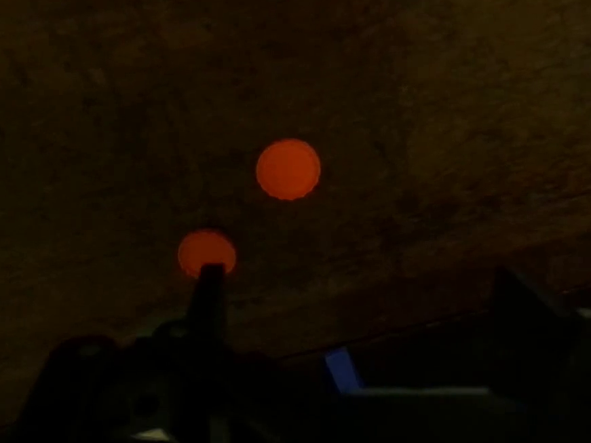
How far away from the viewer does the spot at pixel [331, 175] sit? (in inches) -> About 9.8 in.
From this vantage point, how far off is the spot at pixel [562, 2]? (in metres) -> About 0.211 m.
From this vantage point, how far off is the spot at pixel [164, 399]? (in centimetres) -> About 11.3 cm.
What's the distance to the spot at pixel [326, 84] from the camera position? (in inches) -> About 8.8 in.
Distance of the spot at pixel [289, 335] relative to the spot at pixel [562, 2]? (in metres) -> About 0.220 m.
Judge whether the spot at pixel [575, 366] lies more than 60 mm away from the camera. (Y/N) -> Y.
